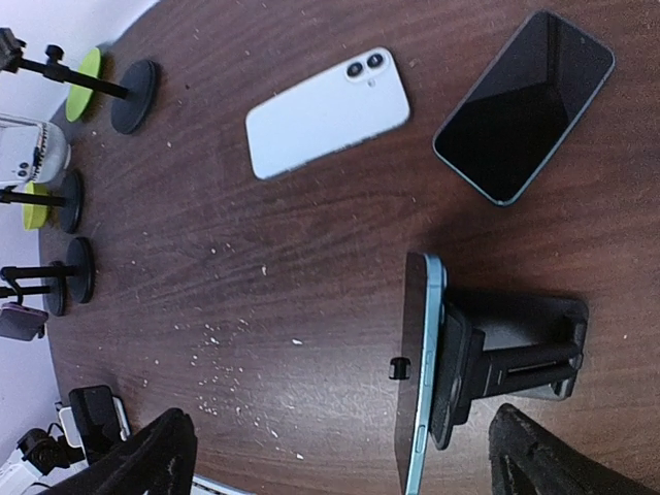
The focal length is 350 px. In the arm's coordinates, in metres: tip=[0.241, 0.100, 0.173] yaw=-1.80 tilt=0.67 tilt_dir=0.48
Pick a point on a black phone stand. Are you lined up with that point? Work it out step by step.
Black phone stand: at (480, 345)
Spot straight below the gripper: (415, 365)
Offset right in the image ≈ 0.032 m
Offset up in the image ≈ 0.012 m
Image right, in the arm's axes = (cos(yaw), sin(yaw)) = (cos(-1.80), sin(-1.80)) = (-0.227, -0.974)
Image up, in the arm's axes = (-sin(yaw), cos(yaw)) = (0.974, -0.227)
Move = offset right * image right + offset up * image up = 0.032 * (-0.227, -0.974) + 0.012 * (0.974, -0.227) = (0.004, -0.034) m
New position = tip + move = (0.241, 0.100) + (0.004, -0.034) = (0.245, 0.066) m
Distance to move = sqrt(0.004^2 + (-0.034)^2) = 0.034 m
Lined up (within 0.02 m)? 0.034 >= 0.02, so no
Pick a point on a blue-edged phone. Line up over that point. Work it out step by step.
Blue-edged phone: at (425, 270)
Spot straight below the gripper: (415, 365)
Offset right in the image ≈ 0.007 m
Offset up in the image ≈ 0.047 m
Image right, in the arm's axes = (cos(yaw), sin(yaw)) = (cos(-1.80), sin(-1.80)) = (-0.227, -0.974)
Image up, in the arm's axes = (-sin(yaw), cos(yaw)) = (0.974, -0.227)
Move = offset right * image right + offset up * image up = 0.007 * (-0.227, -0.974) + 0.047 * (0.974, -0.227) = (0.044, -0.017) m
New position = tip + move = (0.241, 0.100) + (0.044, -0.017) = (0.285, 0.083) m
Distance to move = sqrt(0.044^2 + (-0.017)^2) = 0.047 m
Lined up before the move (within 0.02 m)? 0.047 >= 0.02, so no
